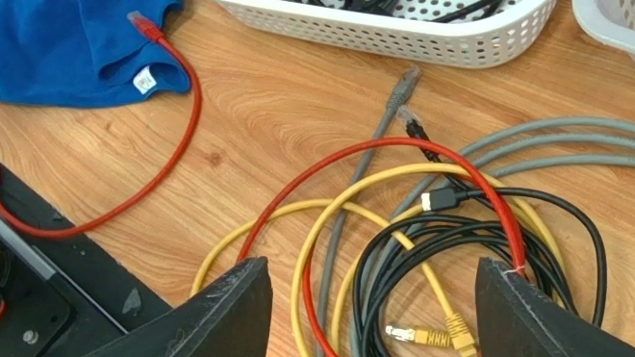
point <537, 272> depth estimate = 38.5 centimetres
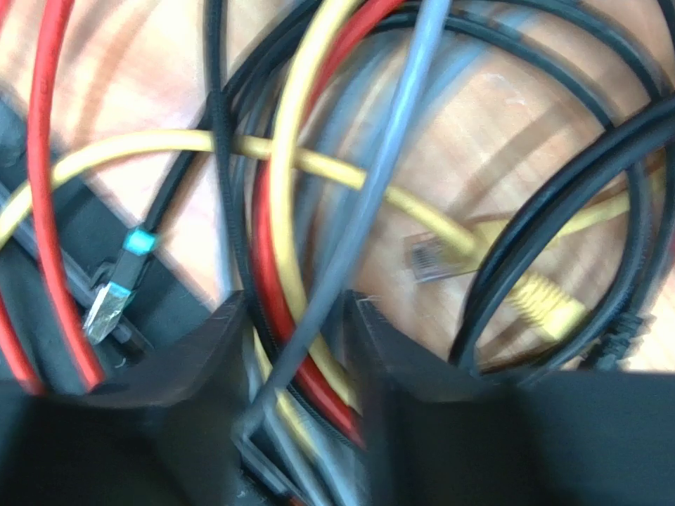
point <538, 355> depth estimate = 15.3 centimetres
